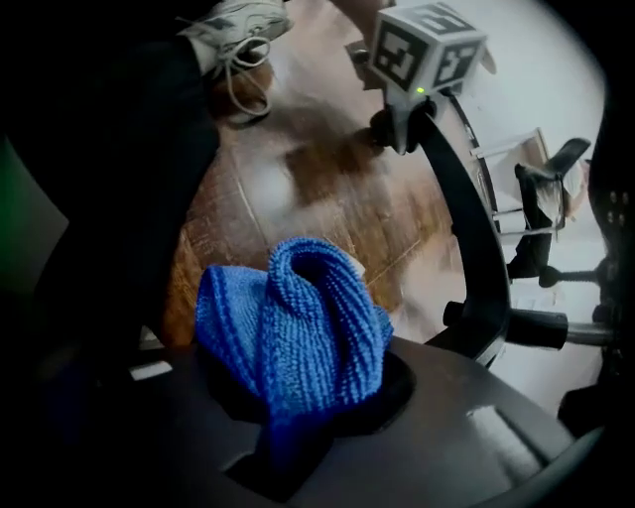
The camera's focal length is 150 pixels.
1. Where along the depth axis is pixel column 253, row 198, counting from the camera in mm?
142mm.
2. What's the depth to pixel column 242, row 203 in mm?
137mm.
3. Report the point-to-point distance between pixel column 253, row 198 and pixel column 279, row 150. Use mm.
68mm.
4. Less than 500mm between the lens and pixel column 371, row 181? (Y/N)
Y.
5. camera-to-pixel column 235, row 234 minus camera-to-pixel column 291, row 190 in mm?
-24mm.
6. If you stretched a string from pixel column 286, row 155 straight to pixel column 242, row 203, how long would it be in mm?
78mm.
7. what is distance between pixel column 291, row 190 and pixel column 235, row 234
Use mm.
75mm.
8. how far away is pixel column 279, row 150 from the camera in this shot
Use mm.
153mm.
